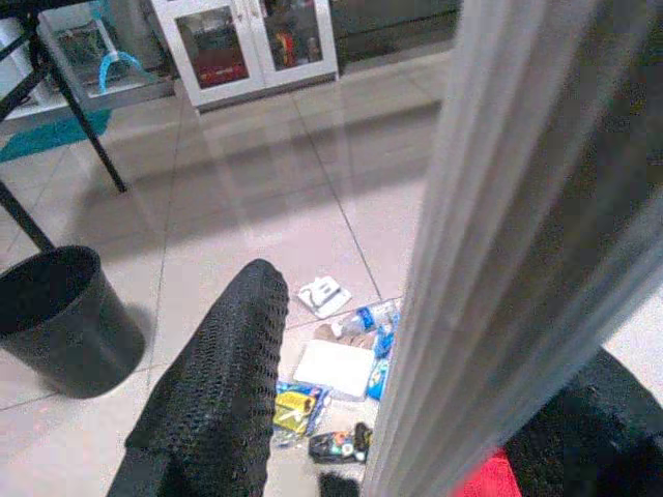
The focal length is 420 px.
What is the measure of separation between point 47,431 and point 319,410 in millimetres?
570

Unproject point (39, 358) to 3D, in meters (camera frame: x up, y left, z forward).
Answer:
(-0.212, 0.559, 0.793)

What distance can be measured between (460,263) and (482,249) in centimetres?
1.0

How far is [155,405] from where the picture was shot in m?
0.062

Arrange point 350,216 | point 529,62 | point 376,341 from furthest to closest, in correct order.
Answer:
point 350,216 > point 376,341 > point 529,62

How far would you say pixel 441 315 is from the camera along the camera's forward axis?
0.073 m

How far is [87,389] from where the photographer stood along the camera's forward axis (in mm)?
874

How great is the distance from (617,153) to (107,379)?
1.017 m

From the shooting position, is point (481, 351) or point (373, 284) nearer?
point (481, 351)

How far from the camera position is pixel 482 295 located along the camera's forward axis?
6.4cm

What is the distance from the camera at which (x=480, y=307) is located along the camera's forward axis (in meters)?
0.065

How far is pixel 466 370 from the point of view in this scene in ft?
0.237

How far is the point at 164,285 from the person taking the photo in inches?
42.87

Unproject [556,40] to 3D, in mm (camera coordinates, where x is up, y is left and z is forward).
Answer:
(20, -21, 40)

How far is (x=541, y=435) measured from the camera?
0.073m

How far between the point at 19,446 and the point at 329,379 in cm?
63.9

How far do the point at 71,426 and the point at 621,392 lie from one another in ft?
3.403

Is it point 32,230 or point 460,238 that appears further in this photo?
point 32,230

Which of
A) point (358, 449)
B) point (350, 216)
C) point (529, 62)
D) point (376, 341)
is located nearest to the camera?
point (529, 62)

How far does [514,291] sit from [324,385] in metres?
0.791

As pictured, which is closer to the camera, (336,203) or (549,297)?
(549,297)

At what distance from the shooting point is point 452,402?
7.8 cm

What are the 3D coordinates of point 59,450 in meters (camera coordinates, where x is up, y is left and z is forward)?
(-0.399, 0.540, 0.820)
